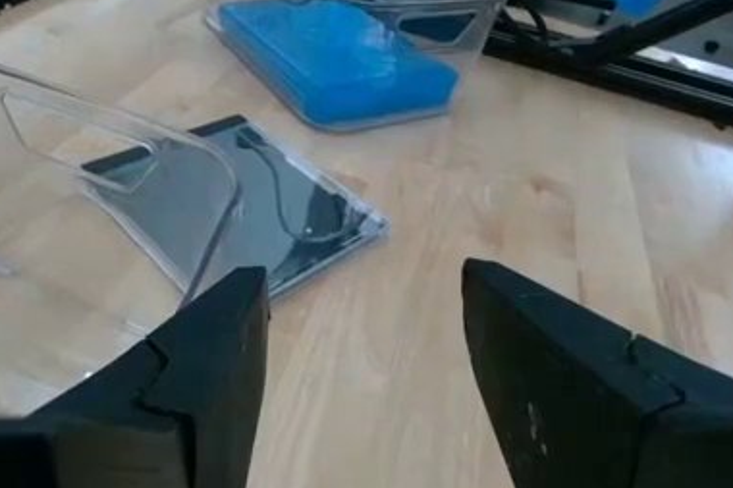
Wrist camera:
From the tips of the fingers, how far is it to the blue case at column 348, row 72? 39.5cm
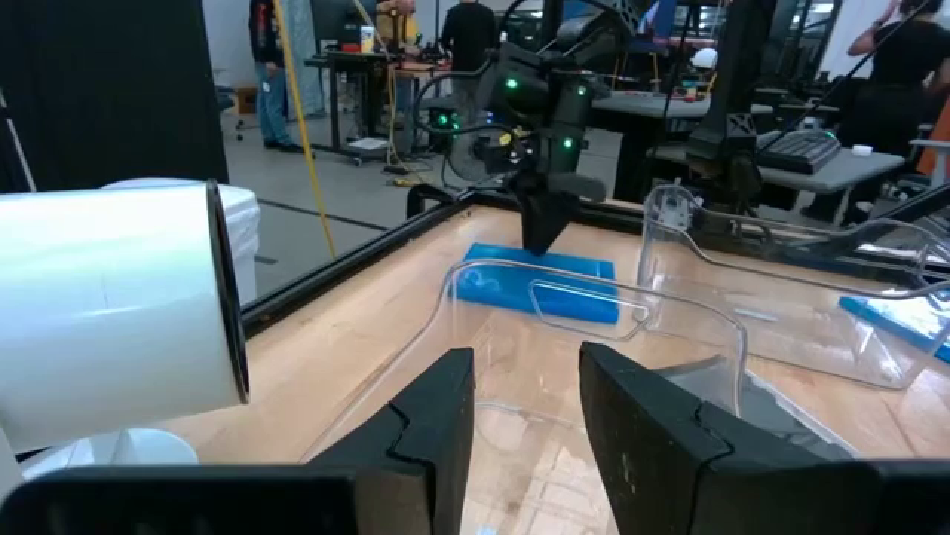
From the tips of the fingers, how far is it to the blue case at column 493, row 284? 39.1cm
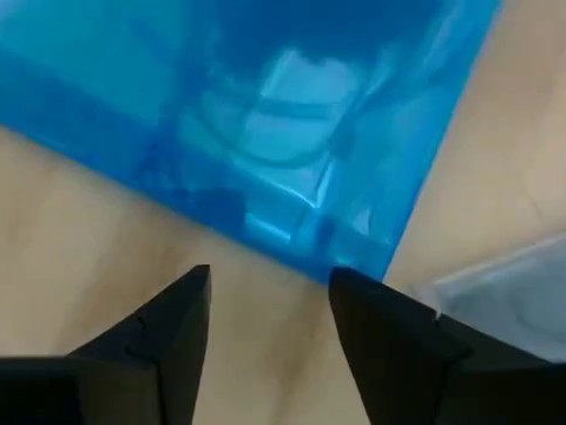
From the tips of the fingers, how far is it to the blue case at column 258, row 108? 5.2cm
